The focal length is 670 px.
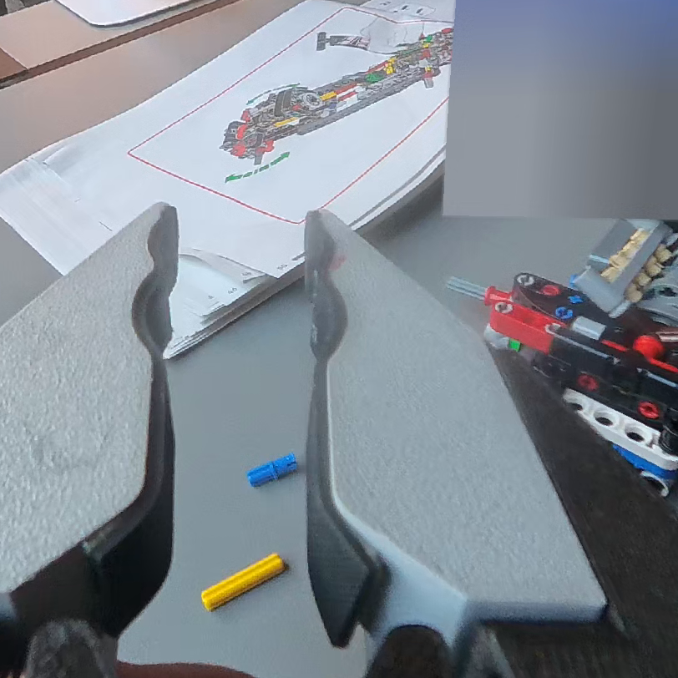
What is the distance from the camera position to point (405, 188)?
0.944 ft

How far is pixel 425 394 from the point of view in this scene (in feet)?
0.295

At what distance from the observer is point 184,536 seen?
0.649 feet

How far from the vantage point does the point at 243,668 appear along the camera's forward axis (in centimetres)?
17.3

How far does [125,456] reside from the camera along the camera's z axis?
0.076 meters

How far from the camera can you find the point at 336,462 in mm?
80
